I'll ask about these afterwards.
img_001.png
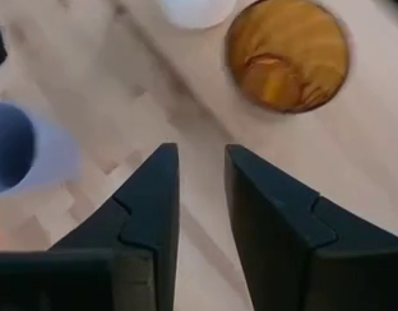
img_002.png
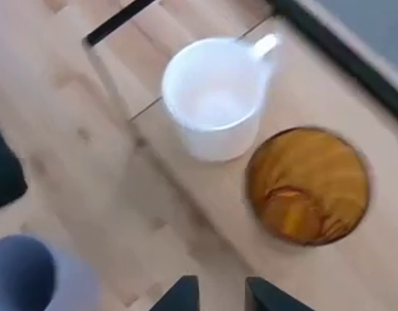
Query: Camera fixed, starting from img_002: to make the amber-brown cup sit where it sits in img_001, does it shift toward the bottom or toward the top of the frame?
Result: toward the top
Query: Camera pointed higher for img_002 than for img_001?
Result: yes
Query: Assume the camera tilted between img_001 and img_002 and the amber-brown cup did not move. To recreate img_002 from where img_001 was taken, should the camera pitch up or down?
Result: up
